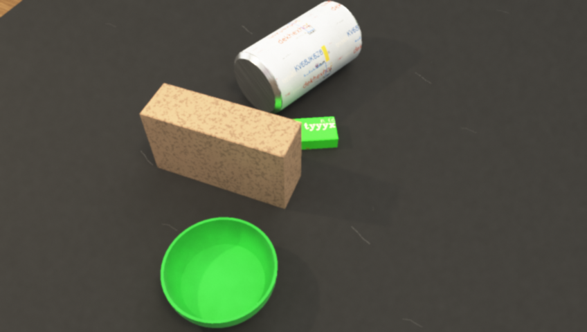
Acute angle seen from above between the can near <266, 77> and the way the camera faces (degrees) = 45
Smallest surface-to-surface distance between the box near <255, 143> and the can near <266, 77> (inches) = 2
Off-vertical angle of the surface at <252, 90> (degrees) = 0
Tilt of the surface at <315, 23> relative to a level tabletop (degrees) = 8
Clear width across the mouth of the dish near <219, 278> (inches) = 3
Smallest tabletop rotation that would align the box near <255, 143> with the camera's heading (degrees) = 69
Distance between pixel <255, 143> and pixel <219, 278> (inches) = 4
